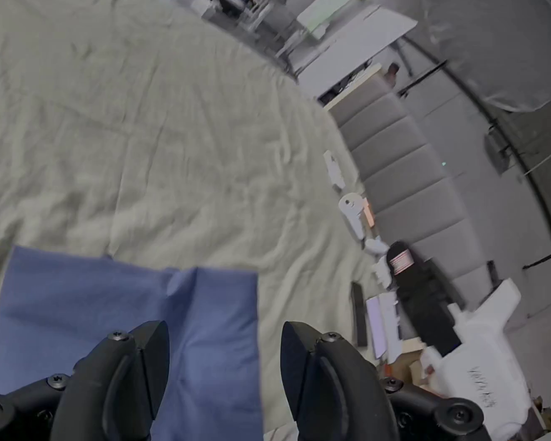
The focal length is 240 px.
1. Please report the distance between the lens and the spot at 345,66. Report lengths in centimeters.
240.9
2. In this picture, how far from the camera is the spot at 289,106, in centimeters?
74.9
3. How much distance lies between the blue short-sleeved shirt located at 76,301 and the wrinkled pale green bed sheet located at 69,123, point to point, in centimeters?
20.3
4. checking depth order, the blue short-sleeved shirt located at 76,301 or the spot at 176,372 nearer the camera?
blue short-sleeved shirt located at 76,301
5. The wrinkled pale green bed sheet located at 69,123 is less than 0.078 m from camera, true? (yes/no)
no
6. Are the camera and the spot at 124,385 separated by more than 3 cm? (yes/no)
yes
